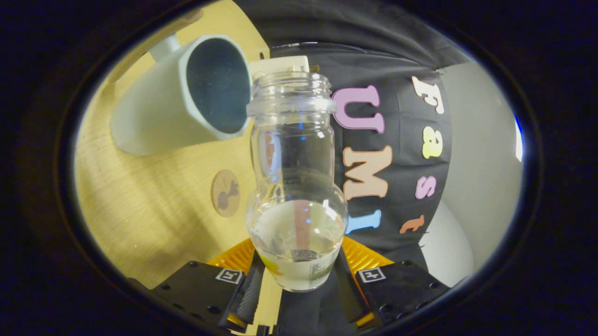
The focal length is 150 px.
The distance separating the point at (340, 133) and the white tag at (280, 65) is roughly 56.3 cm.
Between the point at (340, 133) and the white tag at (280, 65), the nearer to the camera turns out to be the white tag at (280, 65).
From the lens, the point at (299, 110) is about 6.2 cm away.
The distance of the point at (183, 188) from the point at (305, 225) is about 17.6 cm.
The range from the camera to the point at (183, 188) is 15.4 cm.
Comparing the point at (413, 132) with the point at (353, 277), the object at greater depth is the point at (413, 132).
